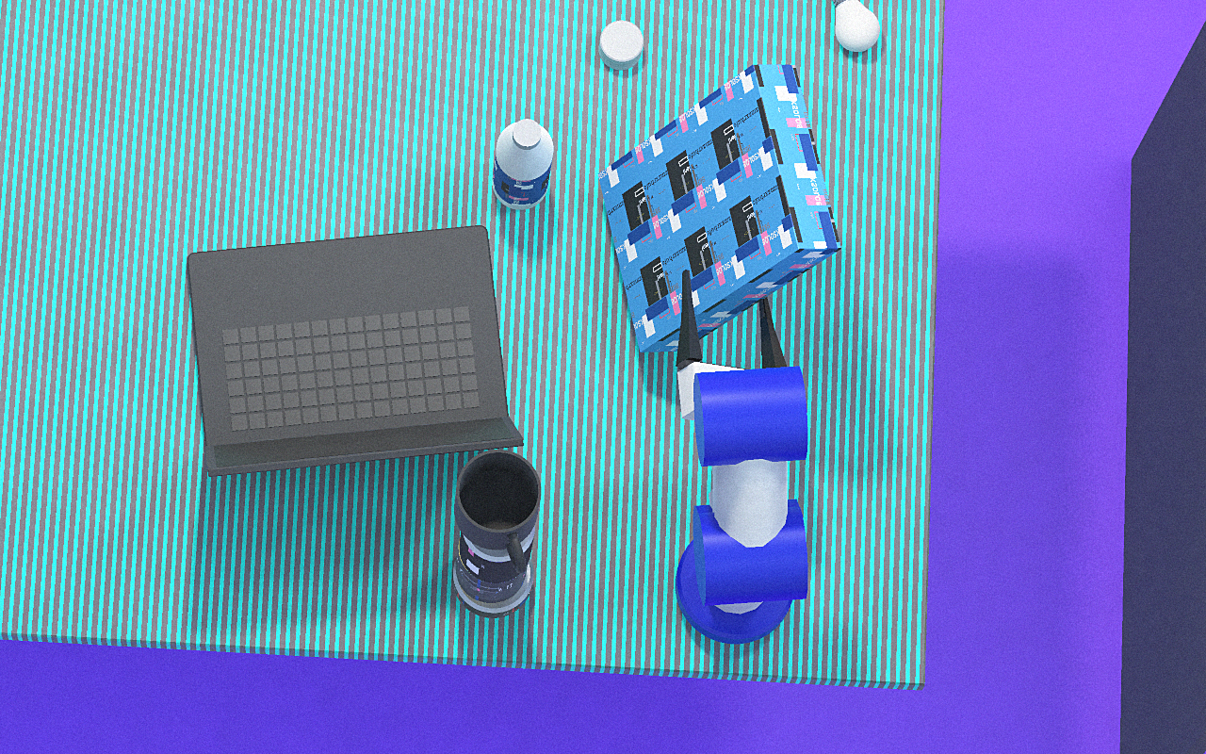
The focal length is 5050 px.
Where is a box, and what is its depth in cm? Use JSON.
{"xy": [720, 206], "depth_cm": 521.7}
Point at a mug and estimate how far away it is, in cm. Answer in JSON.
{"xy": [498, 502], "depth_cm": 508.4}
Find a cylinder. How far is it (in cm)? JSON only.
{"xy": [621, 44], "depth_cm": 545.2}
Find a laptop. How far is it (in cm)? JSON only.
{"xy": [349, 351], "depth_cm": 537.0}
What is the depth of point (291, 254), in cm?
539.3
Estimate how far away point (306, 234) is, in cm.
541.3
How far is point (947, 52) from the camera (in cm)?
627.1
